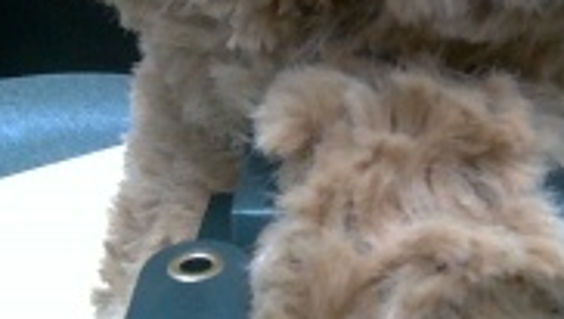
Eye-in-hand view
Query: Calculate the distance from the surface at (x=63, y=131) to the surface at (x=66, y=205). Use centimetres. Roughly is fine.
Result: 114 centimetres.
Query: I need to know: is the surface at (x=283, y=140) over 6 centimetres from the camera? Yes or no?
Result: Yes.
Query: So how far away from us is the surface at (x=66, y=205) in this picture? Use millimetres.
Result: 541 millimetres.
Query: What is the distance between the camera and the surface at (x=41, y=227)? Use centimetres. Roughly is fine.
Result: 52 centimetres.
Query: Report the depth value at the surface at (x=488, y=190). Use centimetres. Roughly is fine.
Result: 7 centimetres.
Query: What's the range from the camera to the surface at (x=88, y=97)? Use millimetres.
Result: 1749 millimetres.
